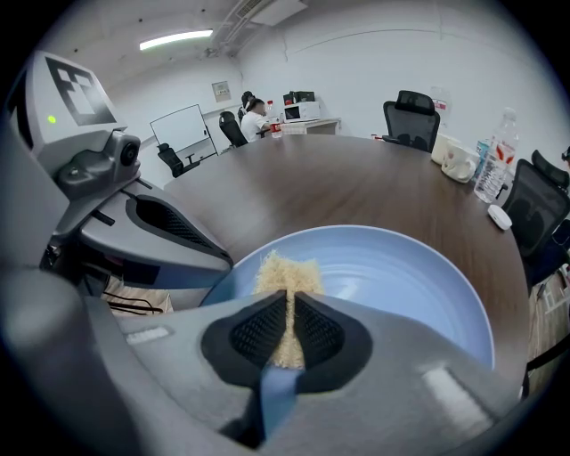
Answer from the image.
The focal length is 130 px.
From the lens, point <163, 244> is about 7 centimeters away.
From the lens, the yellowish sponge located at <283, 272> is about 12 centimeters away.
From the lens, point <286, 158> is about 42 centimeters away.
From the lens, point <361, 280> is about 12 centimeters away.
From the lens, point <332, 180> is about 27 centimeters away.
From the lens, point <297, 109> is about 159 centimeters away.
